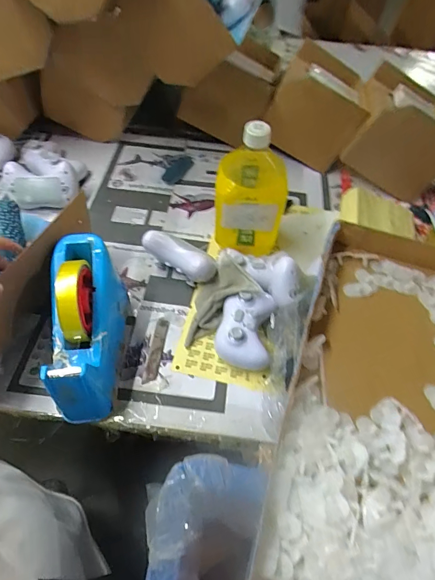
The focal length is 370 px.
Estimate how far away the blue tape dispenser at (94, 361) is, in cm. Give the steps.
Opposite edges: (94, 233), (74, 424)
Real size ≈ 22.7 cm
Size in the image = √((94 − 74)² + (424 − 233)²) = 192 px
Depth = focal length × real size ÷ size in the image = 370 × 22.7 ÷ 192 = 43.7 cm
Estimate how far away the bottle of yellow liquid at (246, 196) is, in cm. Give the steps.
Opposite edges: (254, 119), (251, 255)
Real size ≈ 19.3 cm
Size in the image = √((254 − 251)² + (255 − 119)²) = 136 px
Depth = focal length × real size ÷ size in the image = 370 × 19.3 ÷ 136 = 52.5 cm
